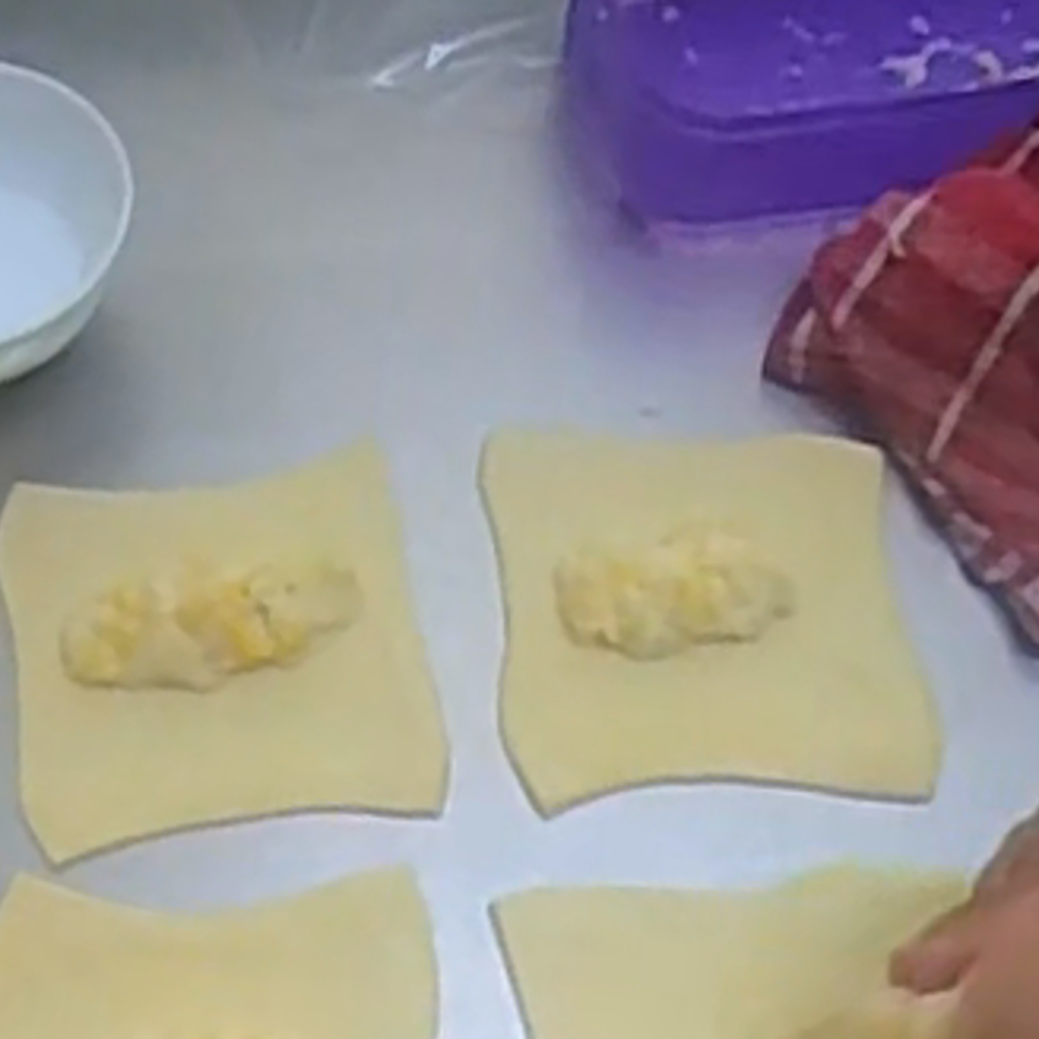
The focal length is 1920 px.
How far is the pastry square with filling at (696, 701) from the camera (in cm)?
50.8
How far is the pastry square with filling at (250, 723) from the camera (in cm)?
50.1
